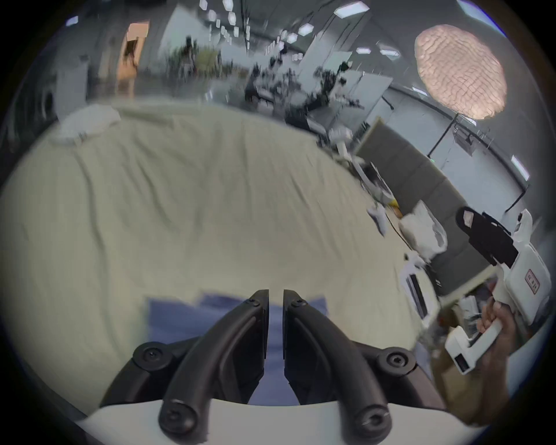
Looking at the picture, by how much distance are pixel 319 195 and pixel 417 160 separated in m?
0.730

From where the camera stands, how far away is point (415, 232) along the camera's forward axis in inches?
22.13

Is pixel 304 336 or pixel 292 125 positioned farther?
pixel 292 125

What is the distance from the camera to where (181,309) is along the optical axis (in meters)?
0.159

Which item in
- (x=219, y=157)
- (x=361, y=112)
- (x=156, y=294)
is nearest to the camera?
(x=156, y=294)

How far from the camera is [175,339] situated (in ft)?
0.434

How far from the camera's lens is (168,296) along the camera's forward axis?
16.1cm

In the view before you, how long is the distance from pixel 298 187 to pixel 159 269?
0.370 metres

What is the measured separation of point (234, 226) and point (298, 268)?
0.427 feet

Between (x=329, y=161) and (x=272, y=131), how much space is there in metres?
0.299

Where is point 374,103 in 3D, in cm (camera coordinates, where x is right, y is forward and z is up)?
(151.4, 184.6, 188.3)

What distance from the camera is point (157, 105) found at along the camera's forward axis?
0.458m

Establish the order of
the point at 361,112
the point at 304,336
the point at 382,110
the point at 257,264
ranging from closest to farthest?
the point at 304,336
the point at 257,264
the point at 361,112
the point at 382,110

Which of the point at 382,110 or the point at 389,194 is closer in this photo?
the point at 389,194

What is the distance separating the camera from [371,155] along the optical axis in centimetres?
95.7

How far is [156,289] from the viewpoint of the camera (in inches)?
6.23

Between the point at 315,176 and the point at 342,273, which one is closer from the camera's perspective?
the point at 342,273

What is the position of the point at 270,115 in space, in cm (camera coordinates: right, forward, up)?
(-15.3, 280.5, 214.1)

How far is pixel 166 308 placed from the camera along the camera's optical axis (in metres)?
0.151

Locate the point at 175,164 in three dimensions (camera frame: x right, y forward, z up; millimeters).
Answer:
(-222, 297, 127)

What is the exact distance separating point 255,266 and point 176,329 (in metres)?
0.144

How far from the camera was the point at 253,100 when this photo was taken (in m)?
2.898

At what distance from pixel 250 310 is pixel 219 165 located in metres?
0.352
